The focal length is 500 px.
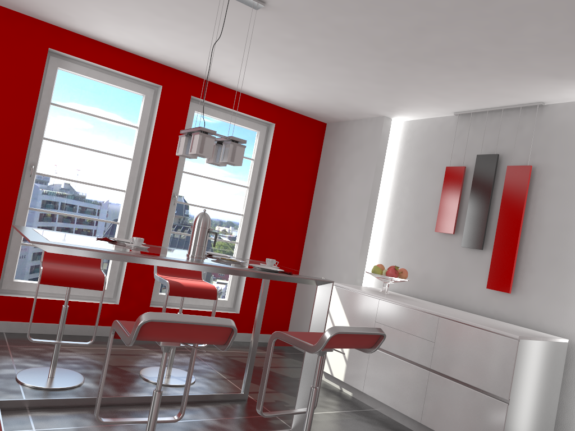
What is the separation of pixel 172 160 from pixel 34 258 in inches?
59.1

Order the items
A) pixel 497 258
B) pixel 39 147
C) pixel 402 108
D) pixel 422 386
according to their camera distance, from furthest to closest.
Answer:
1. pixel 402 108
2. pixel 39 147
3. pixel 497 258
4. pixel 422 386

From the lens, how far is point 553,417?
11.0 feet

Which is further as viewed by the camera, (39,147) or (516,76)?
(39,147)

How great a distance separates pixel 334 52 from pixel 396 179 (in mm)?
1816

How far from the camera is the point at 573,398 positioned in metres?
3.36

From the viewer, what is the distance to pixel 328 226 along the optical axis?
549 cm

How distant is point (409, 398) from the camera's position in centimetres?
363

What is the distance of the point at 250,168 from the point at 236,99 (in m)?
0.76

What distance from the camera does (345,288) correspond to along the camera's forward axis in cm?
442

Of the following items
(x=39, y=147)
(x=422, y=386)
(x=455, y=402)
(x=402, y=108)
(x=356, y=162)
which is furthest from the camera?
(x=356, y=162)

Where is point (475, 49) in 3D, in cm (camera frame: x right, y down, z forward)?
(119, -105, 315)

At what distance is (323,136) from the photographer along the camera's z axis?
583cm

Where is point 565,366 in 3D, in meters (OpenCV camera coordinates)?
(1.92, 1.04, 3.44)

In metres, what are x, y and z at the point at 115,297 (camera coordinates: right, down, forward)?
(-1.64, 0.78, 4.76)

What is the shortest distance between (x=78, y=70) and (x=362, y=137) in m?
2.82

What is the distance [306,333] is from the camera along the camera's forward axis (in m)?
2.59

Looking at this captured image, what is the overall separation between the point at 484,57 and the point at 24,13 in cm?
357

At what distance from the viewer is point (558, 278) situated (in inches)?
141

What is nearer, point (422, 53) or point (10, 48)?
point (422, 53)

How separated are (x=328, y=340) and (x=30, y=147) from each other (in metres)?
3.33

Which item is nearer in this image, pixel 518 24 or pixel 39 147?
pixel 518 24

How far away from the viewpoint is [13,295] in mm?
4203
